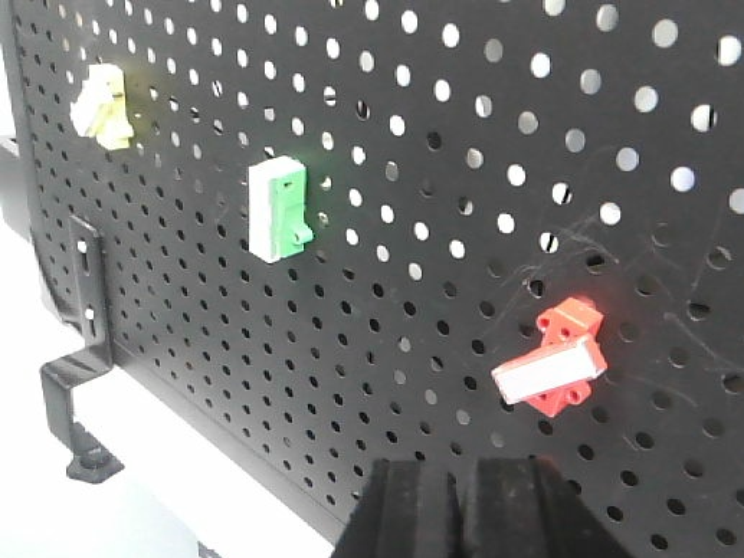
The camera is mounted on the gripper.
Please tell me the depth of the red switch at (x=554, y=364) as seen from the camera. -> approx. 215 millimeters
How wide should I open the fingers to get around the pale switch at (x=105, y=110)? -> approx. 26 millimeters
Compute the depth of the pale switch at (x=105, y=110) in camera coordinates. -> approx. 327 millimeters
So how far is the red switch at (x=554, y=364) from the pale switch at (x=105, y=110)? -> approx. 246 millimeters
